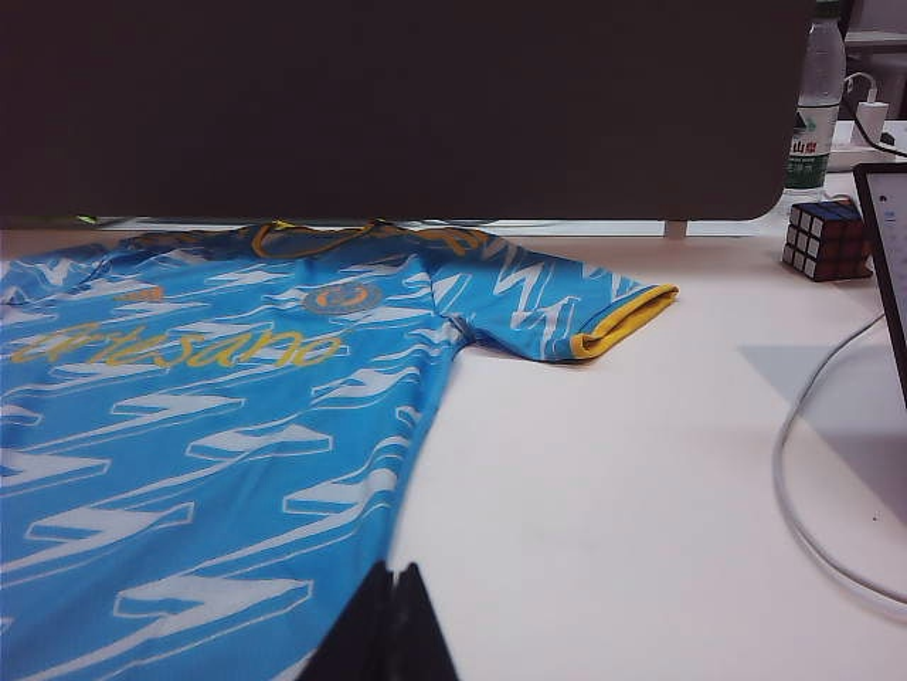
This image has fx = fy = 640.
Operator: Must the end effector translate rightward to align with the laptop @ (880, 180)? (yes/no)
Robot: yes
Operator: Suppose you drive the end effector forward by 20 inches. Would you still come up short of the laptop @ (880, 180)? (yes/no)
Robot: no
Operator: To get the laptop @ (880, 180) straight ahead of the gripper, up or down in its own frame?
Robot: down
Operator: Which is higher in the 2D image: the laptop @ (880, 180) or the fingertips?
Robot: the laptop @ (880, 180)
